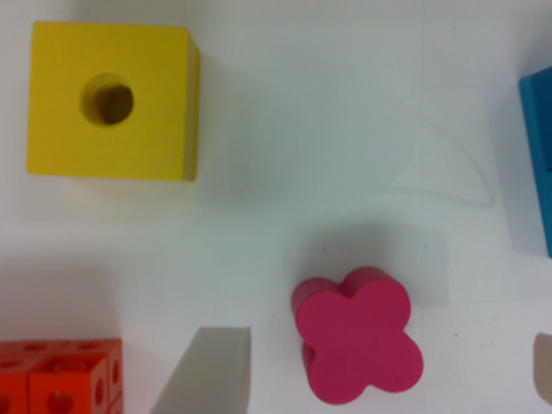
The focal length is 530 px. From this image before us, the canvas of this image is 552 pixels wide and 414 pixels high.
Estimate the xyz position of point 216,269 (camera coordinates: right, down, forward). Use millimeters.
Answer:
(-23, 25, 203)

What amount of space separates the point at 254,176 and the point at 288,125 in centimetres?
2.4

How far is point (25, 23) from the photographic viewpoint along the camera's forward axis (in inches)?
7.79

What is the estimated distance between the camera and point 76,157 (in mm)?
171

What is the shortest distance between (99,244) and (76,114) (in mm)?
54

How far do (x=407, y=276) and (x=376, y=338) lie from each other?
0.035 meters

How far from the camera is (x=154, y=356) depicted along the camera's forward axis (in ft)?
0.667

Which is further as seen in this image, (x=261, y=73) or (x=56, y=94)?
(x=261, y=73)

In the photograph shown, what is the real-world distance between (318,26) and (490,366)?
0.147 m

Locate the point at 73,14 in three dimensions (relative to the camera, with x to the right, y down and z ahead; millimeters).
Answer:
(-76, -71, 198)

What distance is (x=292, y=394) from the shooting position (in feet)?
0.673

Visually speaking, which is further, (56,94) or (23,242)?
(23,242)

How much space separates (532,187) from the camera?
0.205 m

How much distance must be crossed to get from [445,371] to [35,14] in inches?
8.12

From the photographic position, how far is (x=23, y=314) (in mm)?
201

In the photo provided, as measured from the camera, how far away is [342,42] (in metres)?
0.202

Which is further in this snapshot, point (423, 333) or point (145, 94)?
point (423, 333)

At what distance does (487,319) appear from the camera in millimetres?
207

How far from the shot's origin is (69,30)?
17.0cm

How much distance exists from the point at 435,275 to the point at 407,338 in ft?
0.115

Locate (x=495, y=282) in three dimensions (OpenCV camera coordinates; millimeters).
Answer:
(85, 30, 206)
